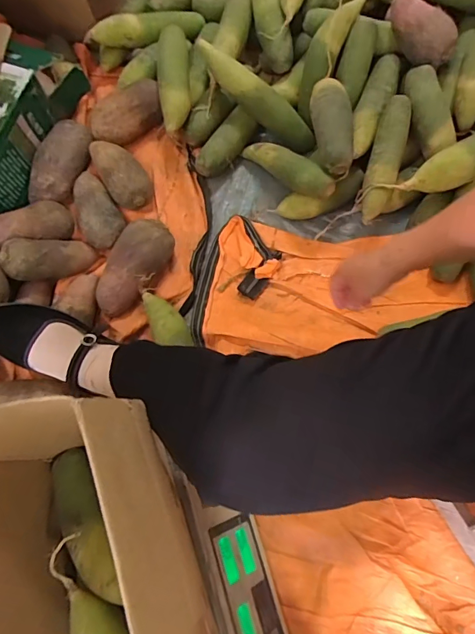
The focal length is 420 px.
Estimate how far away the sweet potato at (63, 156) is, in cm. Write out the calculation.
Opposite edges: (73, 120), (31, 203)
Physical size ~ 16.1 cm
Apparent size = sqrt((73 - 31)**2 + (203 - 120)**2) = 93 px
Distance = focal length * physical size / apparent size = 420 * 16.1 / 93 = 72.7 cm
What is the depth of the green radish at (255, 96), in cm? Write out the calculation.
Opposite edges: (195, 42), (312, 148)
Physical size ~ 27.8 cm
Apparent size = sqrt((312 - 195)**2 + (148 - 42)**2) = 158 px
Distance = focal length * physical size / apparent size = 420 * 27.8 / 158 = 73.9 cm
